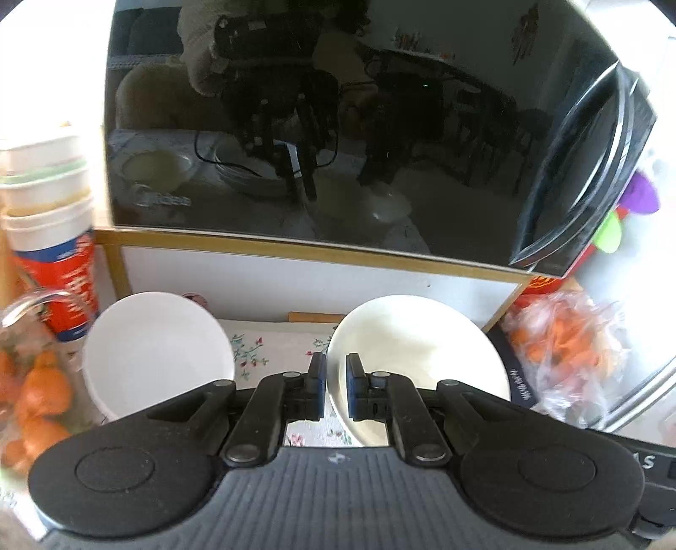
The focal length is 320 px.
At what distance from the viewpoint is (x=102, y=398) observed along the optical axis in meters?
0.147

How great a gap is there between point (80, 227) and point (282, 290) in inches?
7.61

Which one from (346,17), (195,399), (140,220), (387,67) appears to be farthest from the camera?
(140,220)

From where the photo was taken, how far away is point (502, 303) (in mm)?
399

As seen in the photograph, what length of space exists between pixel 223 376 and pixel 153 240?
13.3 cm

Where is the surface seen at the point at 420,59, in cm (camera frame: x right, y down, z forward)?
(4.8, -12.8, 13.8)

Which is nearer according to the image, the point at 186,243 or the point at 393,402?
the point at 393,402

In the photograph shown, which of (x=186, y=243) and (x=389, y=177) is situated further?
(x=186, y=243)

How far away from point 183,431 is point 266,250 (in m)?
0.220

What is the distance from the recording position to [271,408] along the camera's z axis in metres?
0.079

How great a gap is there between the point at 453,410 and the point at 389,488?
1.43 inches

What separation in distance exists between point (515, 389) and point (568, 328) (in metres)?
0.158

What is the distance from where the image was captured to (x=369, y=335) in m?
0.185

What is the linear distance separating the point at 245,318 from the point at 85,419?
19.3 centimetres

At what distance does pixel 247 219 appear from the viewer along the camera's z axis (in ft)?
0.635

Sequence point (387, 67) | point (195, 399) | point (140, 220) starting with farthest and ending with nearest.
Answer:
1. point (140, 220)
2. point (387, 67)
3. point (195, 399)

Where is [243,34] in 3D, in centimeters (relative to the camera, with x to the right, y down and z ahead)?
(-4.5, -12.4, 11.3)

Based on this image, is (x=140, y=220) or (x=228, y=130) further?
(x=140, y=220)

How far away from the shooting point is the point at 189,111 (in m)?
0.136

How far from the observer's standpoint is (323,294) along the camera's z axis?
314 mm

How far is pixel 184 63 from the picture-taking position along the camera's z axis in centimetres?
11.6

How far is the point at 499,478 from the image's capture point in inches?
1.84

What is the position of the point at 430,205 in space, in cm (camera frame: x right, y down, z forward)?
(6.9, -5.9, 21.6)
